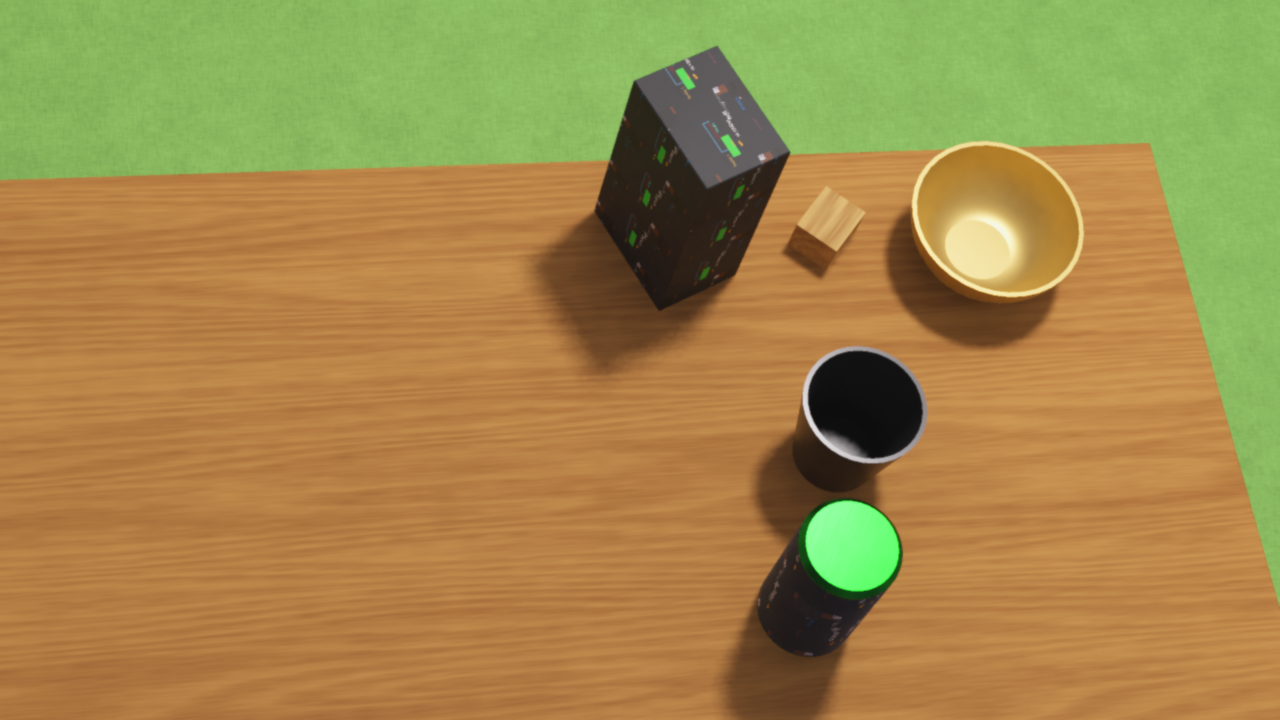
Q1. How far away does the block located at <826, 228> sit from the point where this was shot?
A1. 1.5 m

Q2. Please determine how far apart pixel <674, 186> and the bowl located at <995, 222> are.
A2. 0.3 m

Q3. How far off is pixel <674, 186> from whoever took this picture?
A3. 1.3 m

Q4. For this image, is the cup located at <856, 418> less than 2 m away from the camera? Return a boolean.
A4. true

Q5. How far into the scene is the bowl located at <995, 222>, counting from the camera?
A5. 1.5 m

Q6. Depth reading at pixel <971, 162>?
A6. 1.5 m

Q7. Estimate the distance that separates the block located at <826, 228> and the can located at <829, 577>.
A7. 0.3 m

